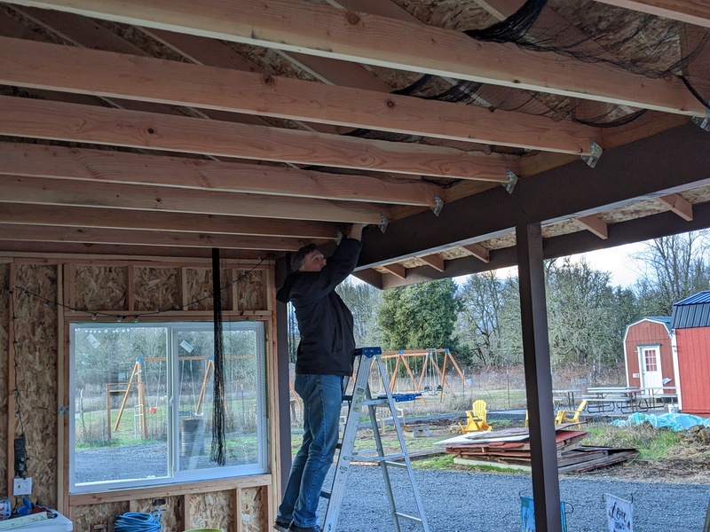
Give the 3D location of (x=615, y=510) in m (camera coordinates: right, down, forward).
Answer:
(1.59, 1.49, 4.09)

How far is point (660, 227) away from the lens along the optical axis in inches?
193

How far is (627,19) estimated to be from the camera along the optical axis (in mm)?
2652

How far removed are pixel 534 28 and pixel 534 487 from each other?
233 cm

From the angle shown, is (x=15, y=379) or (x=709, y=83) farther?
(x=15, y=379)

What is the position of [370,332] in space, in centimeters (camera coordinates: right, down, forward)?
(46, 197, 1998)

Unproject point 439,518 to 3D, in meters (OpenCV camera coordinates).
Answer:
(0.99, 2.94, 7.83)

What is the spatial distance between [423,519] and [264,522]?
2.56m

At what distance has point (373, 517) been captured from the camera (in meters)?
8.03

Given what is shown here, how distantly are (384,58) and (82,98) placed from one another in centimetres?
237

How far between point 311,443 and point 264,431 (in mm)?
2284

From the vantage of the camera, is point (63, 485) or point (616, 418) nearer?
point (63, 485)

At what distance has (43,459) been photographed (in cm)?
555

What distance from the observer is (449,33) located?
2350 mm

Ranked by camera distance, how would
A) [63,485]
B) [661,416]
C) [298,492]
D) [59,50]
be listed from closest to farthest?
[59,50]
[298,492]
[63,485]
[661,416]

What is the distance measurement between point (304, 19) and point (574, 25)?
1214mm

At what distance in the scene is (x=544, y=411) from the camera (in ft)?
11.5

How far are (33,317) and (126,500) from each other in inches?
68.5

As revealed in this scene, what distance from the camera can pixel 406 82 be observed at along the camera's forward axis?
3.32m

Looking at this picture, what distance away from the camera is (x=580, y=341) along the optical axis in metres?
16.8

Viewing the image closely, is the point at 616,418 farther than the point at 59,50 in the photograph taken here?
Yes

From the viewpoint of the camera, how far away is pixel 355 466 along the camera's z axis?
1244cm

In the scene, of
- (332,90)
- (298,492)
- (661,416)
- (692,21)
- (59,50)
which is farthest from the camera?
(661,416)
